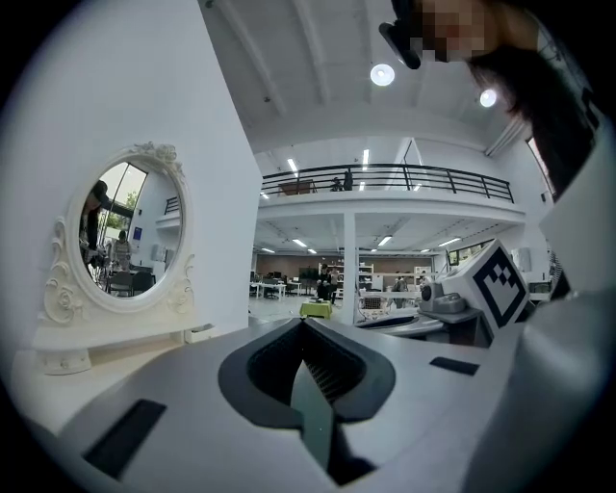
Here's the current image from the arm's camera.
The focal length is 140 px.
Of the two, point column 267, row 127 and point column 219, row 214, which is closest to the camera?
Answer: point column 219, row 214
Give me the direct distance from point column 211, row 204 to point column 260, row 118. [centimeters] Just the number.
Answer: 463.2
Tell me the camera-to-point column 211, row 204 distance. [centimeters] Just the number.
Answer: 74.8
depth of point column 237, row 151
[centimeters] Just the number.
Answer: 94.0
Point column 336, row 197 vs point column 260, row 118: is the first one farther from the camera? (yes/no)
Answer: No
